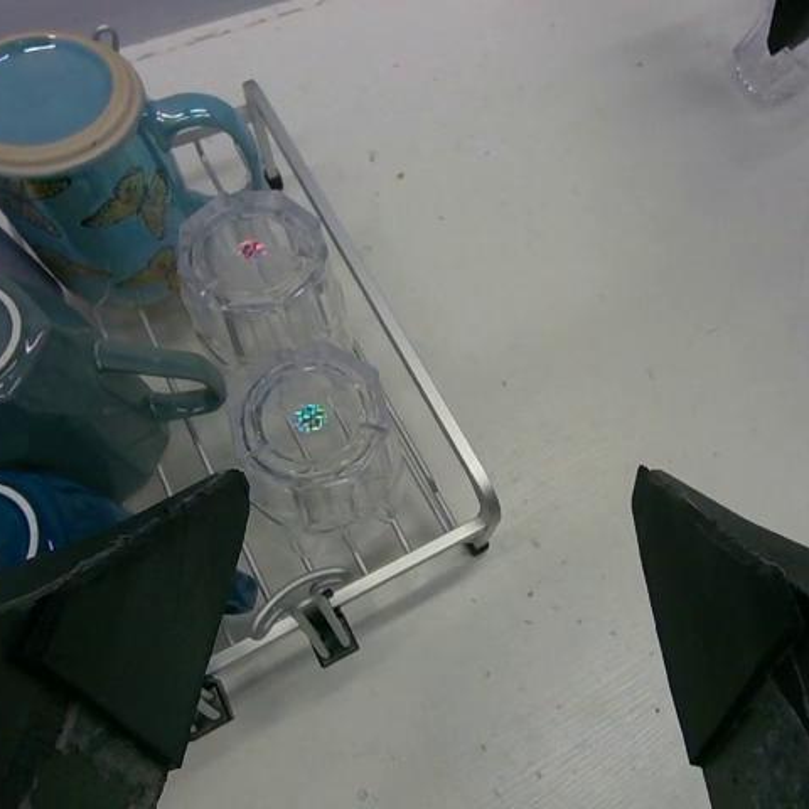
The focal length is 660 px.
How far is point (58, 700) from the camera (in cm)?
9.0
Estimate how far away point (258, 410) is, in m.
0.262
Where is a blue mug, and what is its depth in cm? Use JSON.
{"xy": [49, 118], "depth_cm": 27.5}
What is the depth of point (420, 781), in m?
0.337
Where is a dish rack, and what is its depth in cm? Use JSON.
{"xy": [309, 589], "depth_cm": 26.6}
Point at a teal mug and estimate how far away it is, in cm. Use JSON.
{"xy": [27, 388], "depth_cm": 24.1}
